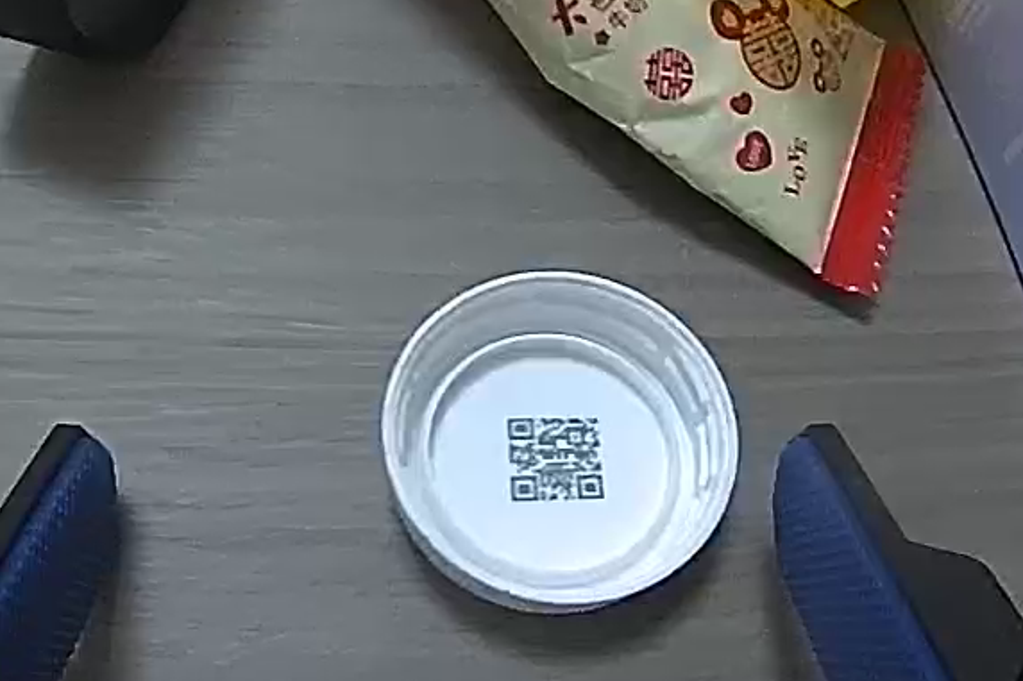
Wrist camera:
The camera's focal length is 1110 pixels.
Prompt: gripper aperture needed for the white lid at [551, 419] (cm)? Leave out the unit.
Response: 4.0

